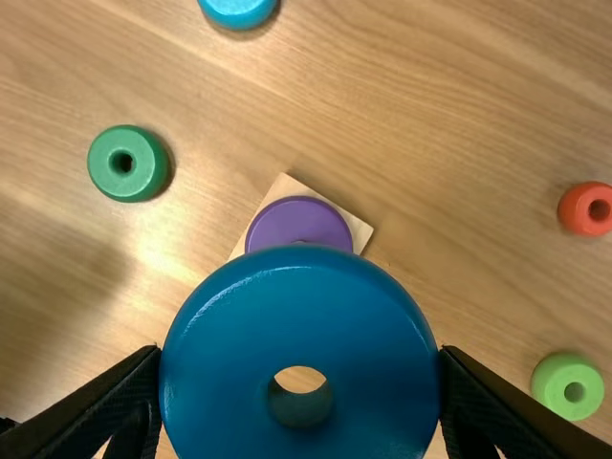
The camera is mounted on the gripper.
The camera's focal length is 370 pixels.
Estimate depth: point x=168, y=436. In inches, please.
3.3 in

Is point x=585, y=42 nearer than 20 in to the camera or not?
yes

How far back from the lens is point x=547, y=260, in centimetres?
30.4 cm

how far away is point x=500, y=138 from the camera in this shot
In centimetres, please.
29.4 cm

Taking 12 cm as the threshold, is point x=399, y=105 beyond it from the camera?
yes

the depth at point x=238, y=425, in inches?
3.2 in

